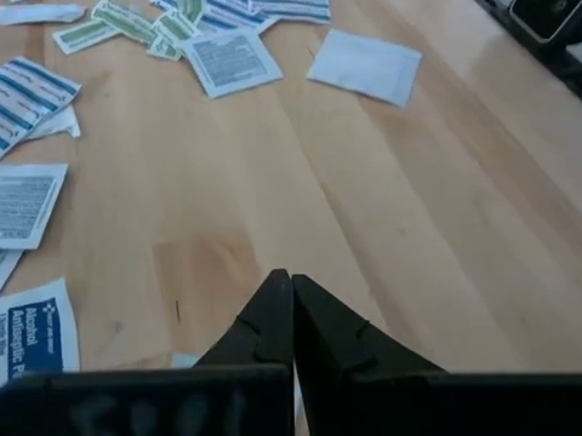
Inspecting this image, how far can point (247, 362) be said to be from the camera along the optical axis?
60 mm

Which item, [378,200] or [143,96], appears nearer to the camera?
[378,200]

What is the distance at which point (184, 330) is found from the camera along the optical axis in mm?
153

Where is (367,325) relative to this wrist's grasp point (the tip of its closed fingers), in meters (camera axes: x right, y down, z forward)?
(0.013, 0.000, -0.034)

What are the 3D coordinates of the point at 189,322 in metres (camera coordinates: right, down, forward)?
(-0.041, 0.042, 0.154)

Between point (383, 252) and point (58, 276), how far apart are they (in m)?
0.143

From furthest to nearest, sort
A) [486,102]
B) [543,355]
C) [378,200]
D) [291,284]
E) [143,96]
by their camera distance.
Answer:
[486,102] > [143,96] > [378,200] > [543,355] > [291,284]

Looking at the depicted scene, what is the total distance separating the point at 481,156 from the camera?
224mm

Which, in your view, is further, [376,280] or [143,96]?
[143,96]

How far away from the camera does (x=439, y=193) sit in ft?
0.677

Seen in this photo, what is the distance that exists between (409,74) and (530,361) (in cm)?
17.8

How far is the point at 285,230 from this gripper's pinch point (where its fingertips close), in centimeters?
7.5

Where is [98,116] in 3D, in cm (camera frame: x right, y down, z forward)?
(-10.7, -5.6, 21.0)

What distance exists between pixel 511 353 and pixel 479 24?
0.795ft

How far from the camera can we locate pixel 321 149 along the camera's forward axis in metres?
0.214

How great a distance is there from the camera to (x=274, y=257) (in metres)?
0.175

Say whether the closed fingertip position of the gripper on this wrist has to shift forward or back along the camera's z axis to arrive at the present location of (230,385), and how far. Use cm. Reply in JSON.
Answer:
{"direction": "back", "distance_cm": 7.5}

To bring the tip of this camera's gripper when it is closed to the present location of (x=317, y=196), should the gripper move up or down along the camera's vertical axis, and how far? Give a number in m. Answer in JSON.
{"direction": "up", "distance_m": 0.030}

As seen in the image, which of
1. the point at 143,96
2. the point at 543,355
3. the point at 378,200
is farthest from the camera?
the point at 143,96

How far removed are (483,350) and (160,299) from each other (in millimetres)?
132

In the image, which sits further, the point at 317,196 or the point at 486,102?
the point at 486,102

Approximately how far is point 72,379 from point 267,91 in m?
0.220

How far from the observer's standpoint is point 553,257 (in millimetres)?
193

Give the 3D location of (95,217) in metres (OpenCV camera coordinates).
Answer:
(-0.091, 0.000, 0.175)

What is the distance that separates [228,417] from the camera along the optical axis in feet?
0.117

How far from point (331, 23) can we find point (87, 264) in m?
0.228

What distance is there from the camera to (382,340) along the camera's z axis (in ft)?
0.227
